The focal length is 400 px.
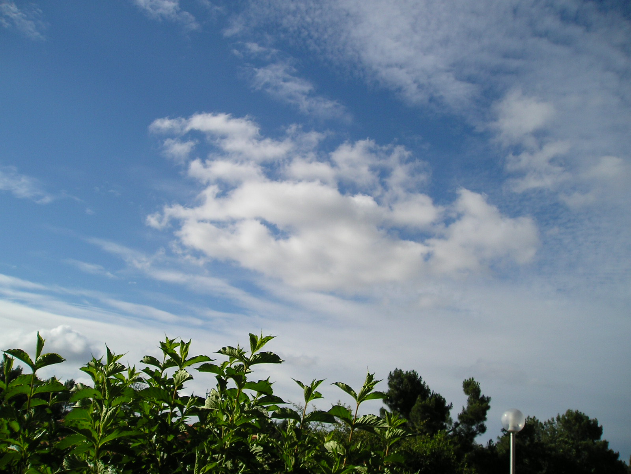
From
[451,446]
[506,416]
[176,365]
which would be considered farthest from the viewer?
[451,446]

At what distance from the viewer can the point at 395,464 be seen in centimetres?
203

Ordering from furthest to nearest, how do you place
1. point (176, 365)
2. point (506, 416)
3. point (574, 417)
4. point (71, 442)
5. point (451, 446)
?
point (574, 417)
point (451, 446)
point (506, 416)
point (176, 365)
point (71, 442)

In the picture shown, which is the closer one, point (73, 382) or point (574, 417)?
point (73, 382)

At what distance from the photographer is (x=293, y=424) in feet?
6.59

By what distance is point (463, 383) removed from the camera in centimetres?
4894

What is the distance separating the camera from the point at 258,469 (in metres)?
1.73

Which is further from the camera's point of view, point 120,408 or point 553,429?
point 553,429

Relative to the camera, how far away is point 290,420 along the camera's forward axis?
2016 millimetres

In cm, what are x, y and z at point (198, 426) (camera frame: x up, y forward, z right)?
(-89, 188, -55)

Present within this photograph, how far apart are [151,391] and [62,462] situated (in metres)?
0.40

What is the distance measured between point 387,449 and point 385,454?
0.11 feet

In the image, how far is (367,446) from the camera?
189 cm

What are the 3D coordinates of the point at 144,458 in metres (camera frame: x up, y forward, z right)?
(-0.98, 1.76, -0.76)

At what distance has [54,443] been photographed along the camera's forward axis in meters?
1.79

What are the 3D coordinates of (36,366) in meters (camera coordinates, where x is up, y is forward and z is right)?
(-0.57, 1.77, -1.23)

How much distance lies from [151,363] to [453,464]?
2937 cm

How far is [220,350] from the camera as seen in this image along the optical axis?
6.19 ft

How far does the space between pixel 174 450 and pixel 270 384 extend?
50 cm

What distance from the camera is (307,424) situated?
2074 mm

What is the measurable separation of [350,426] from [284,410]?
33 centimetres

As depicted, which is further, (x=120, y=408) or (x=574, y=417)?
(x=574, y=417)

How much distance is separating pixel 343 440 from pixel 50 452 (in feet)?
4.93
